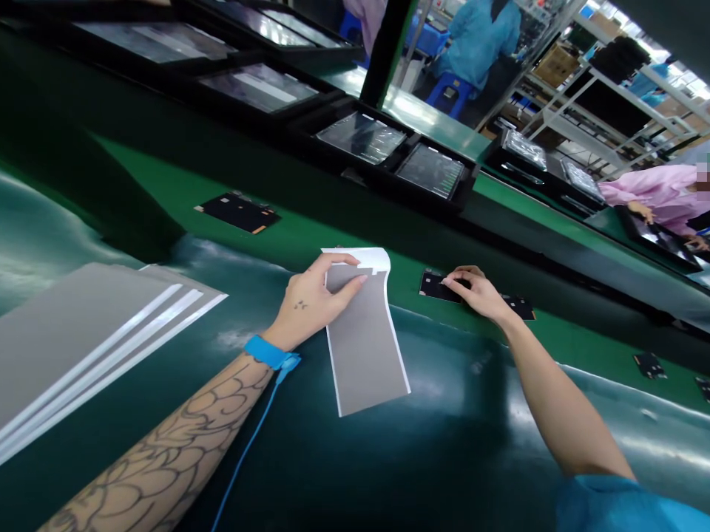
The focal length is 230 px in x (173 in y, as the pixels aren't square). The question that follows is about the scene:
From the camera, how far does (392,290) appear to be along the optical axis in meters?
0.386

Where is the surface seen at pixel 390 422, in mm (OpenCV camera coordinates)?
(48, 278, 310)

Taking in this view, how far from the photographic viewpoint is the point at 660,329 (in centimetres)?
46.0

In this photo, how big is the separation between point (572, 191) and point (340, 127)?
0.752 m

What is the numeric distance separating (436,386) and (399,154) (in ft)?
2.100

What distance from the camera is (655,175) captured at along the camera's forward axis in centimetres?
68.5

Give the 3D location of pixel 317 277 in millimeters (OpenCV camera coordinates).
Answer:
(-41, 17, 297)

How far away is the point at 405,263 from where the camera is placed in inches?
16.75

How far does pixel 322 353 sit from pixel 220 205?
335 millimetres

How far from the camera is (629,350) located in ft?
1.353

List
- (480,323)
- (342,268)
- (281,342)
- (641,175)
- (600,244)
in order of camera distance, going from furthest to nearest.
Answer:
(641,175), (600,244), (480,323), (342,268), (281,342)

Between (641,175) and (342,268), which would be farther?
(641,175)

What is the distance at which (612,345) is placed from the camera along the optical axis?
415mm

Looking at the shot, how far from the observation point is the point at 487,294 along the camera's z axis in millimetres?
350

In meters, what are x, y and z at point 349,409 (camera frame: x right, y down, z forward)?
(-0.004, 0.236, 0.300)

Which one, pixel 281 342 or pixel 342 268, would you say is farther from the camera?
pixel 342 268

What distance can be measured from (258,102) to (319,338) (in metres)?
0.634

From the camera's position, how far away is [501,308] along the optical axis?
330mm

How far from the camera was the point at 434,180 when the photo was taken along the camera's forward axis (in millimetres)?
540

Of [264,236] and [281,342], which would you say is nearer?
[281,342]

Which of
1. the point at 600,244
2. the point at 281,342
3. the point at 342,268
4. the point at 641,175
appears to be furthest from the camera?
the point at 641,175

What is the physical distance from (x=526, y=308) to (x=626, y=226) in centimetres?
86.1

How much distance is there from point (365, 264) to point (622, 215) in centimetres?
120.9
